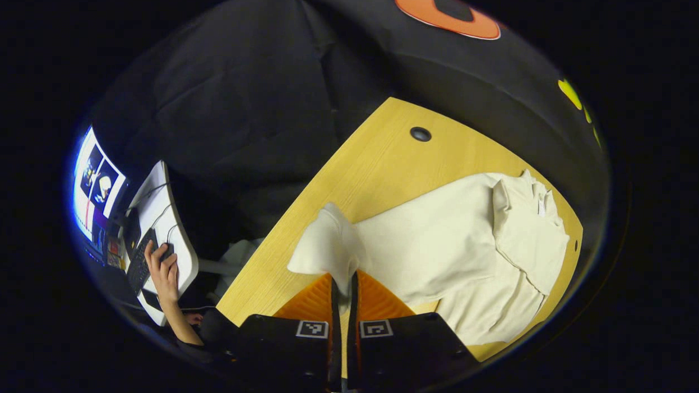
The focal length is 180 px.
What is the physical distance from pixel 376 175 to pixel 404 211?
0.330ft

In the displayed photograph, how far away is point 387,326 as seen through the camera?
6.2cm

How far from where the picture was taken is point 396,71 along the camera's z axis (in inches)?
14.99

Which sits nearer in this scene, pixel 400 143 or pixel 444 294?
pixel 444 294

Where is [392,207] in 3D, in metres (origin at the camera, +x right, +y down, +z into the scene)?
(0.077, 0.023, 0.313)

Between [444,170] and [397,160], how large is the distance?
10.8 centimetres

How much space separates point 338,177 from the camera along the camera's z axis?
1.160 feet

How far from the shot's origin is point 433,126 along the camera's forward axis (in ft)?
1.343

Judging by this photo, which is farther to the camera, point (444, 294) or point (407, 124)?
point (407, 124)

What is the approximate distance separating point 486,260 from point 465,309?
100 mm

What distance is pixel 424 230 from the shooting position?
27.9 centimetres

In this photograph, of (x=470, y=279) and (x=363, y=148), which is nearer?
(x=470, y=279)

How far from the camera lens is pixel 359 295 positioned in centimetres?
10.6

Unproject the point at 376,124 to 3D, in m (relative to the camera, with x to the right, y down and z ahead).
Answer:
(0.070, -0.212, 0.426)

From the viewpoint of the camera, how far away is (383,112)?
44.9 centimetres

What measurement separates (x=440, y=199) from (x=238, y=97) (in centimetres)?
62.5

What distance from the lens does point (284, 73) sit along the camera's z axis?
1.345 ft
